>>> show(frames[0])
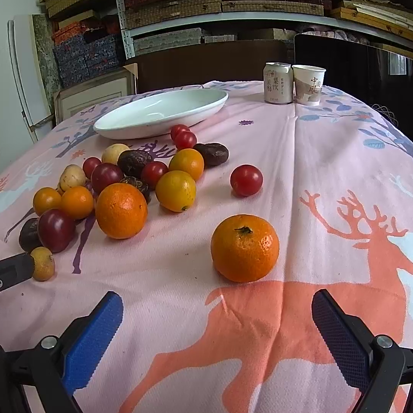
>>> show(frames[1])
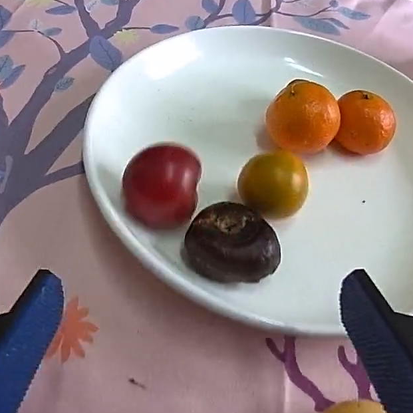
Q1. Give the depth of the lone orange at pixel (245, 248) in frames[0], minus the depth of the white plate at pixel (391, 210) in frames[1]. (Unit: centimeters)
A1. -10.3cm.

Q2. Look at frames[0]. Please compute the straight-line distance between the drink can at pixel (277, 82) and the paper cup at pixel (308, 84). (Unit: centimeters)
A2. 6.4cm.

